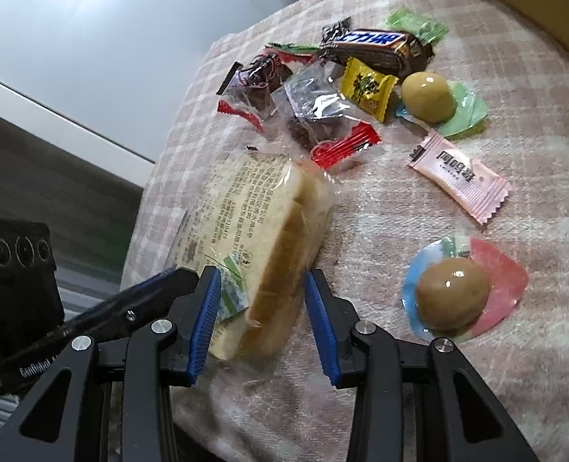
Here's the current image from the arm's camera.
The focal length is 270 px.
Please determine whether the spot at x=107, y=109 is closer to the camera than the spot at x=149, y=304. True or false? Answer: false
300 mm — is the spot at x=234, y=266 closer than that to the camera? True or false? Answer: true
Is the spot at x=105, y=279 nearer the camera than the spot at x=457, y=307, or is it the reverse? Answer: spot at x=457, y=307
What depth would a depth sensor at the camera report for the spot at x=86, y=278, in millimetres? Just the number. Answer: 384
What's the depth of the spot at x=104, y=84 in this frame, in millimetres? Just the number. Answer: 266
how far the spot at x=86, y=278 from the spot at x=149, y=304
(in millimetres) Just the number. Answer: 393
